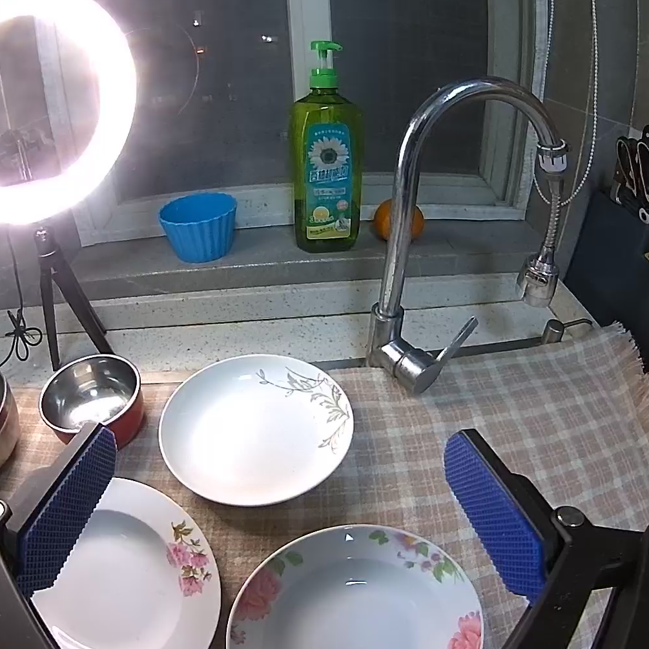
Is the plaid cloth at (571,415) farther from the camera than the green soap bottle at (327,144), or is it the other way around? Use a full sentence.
Of the plaid cloth at (571,415) and the green soap bottle at (327,144), the more distant from the viewpoint is the green soap bottle.

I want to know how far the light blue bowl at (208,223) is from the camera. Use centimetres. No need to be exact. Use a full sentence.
In this image, the depth of the light blue bowl at (208,223) is roughly 50cm.

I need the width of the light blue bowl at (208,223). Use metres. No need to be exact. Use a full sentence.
The breadth of the light blue bowl at (208,223) is about 0.10m.

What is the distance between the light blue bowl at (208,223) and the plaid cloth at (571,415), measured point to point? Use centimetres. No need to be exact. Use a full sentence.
Taking depth into account, the light blue bowl at (208,223) and the plaid cloth at (571,415) are 50cm apart.

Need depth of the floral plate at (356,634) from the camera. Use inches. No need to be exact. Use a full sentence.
In camera coordinates, the floral plate at (356,634) has a depth of 9in.

